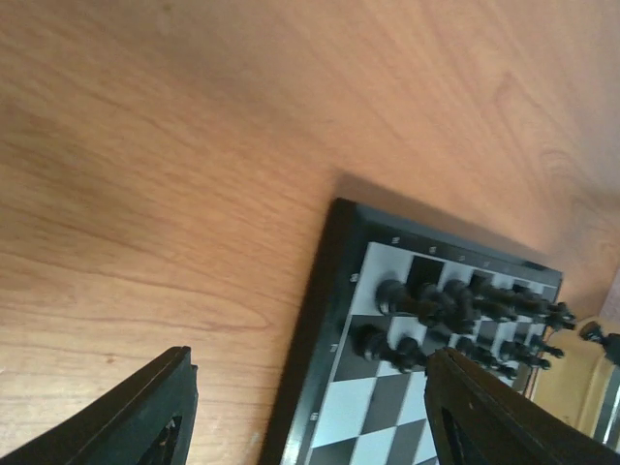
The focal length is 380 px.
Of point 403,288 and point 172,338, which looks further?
point 403,288

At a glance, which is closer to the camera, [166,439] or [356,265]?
[166,439]

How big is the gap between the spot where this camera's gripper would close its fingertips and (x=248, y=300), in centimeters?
6.1

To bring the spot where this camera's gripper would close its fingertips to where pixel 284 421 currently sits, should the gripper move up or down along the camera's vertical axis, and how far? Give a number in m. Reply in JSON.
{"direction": "down", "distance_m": 0.047}

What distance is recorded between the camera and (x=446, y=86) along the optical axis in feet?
0.65

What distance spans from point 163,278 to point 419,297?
0.12 meters

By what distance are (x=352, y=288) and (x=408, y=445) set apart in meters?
0.12

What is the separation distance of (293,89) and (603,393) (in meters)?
0.41

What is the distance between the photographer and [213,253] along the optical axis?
0.446 ft

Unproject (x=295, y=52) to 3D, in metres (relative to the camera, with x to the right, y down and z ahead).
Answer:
(-0.004, -0.067, 0.139)

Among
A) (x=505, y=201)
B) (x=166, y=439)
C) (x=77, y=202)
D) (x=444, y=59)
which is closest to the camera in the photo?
(x=166, y=439)

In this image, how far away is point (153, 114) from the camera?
114mm

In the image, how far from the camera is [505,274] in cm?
25.4

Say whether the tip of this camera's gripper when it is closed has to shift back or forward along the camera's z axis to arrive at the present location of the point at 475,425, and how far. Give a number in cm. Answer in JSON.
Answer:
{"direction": "back", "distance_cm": 2.2}

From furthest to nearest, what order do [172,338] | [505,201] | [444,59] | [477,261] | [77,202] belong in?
[505,201]
[477,261]
[444,59]
[172,338]
[77,202]

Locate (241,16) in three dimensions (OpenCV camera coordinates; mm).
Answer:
(-21, -71, 123)

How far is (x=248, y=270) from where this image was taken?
0.482 ft

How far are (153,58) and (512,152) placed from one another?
0.24 metres

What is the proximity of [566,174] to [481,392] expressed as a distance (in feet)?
1.09

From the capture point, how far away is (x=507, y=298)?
213 millimetres

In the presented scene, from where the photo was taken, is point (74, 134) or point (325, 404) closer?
point (74, 134)

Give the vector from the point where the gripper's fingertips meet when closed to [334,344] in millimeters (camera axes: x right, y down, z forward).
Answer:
(11, 13, 67)

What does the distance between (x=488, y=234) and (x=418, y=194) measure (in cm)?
9.2

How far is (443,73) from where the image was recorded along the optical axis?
194mm

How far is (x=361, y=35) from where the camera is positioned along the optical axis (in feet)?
0.51

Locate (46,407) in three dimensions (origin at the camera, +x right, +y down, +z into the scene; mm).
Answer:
(-78, 52, 113)

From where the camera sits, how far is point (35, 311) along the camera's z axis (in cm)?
10.5
